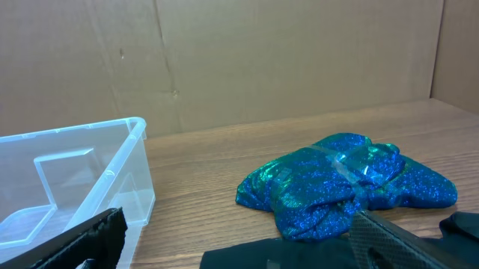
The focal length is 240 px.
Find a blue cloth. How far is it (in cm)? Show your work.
Location: (348, 175)
Endpoints: (250, 207), (419, 163)
Size in the image = sqrt((419 - 250)**2 + (207 - 163)**2) = 175 px
Real size ~ 24.2 cm
Distance = focal length * real size / size in the image = 240 * 24.2 / 175 = 33.2 cm
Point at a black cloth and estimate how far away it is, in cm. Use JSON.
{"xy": [262, 254], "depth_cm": 26.4}
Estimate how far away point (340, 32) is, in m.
0.583
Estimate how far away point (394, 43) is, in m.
0.600
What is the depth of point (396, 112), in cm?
60.1
